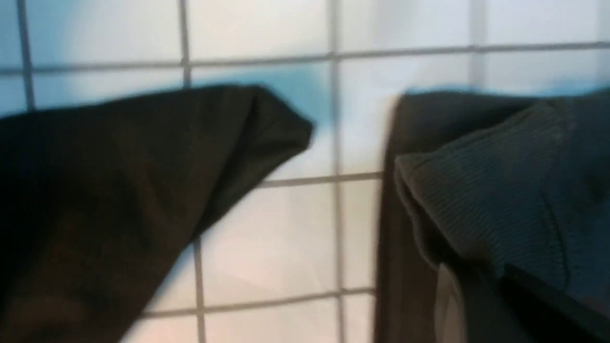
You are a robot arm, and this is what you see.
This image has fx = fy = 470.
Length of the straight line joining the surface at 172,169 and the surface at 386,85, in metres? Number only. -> 0.071
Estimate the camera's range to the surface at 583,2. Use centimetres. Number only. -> 15.2
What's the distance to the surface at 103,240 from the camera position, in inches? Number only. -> 5.5
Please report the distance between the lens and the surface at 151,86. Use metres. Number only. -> 0.140
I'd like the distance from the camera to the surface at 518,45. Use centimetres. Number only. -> 15.1
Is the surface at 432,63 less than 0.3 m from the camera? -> Yes
